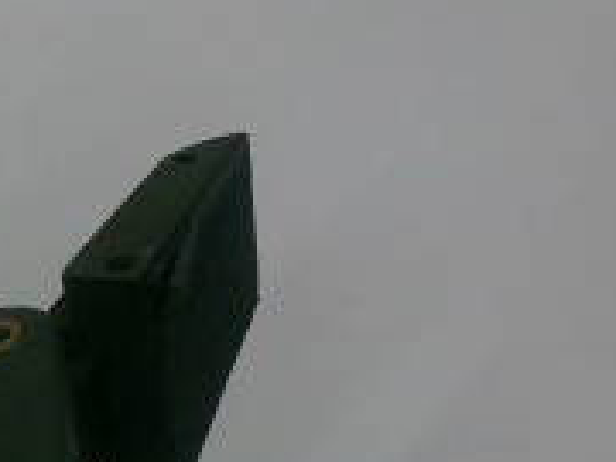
[request] Give me the direct distance from point column 453, row 169 to point column 207, row 196.
(A) 4.2 inches (B) 20.7 inches (C) 7.1 inches (D) 12.1 inches
[reply] C
[request] Give me the range from the camera to point column 39, row 11.
(A) 5.6 inches (B) 7.9 inches (C) 11.1 inches (D) 4.0 inches
[reply] C
[request] Looking at this photo, what's the depth of point column 388, row 49?
(A) 19.1 inches (B) 11.3 inches
[reply] B
[request] Which is closest to the camera between point column 453, row 169 and point column 63, row 326?
(A) point column 453, row 169 (B) point column 63, row 326
[reply] B
[request] depth of point column 364, row 241
(A) 5.1 inches (B) 17.0 inches (C) 9.3 inches (D) 31.2 inches
[reply] C
[request] Is point column 330, row 56 out past 20 inches from the camera?
(A) No (B) Yes
[reply] A
[request] I want to know how far point column 207, row 196 is from the camera.
(A) 2.3 inches (B) 5.0 inches (C) 3.4 inches
[reply] C
[request] Distance between point column 364, row 241 and point column 63, row 326 please
(A) 1.6 inches (B) 3.2 inches (C) 6.5 inches
[reply] C
